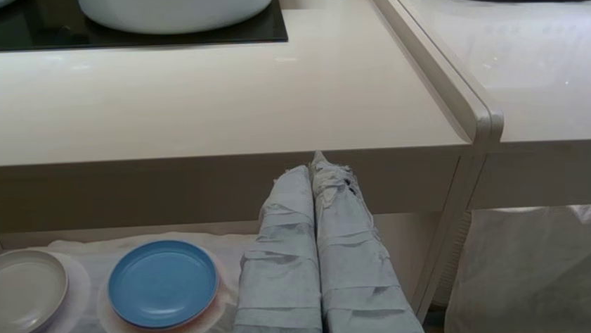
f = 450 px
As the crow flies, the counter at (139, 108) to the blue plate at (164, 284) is 16.5 in.
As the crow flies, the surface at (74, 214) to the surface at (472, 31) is 24.9 in.
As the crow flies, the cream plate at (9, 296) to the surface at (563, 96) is 36.9 in.
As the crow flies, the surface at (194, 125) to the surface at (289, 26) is 12.0 in.
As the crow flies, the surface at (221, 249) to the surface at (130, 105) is 17.9 in.
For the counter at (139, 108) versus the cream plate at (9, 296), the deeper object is the cream plate.
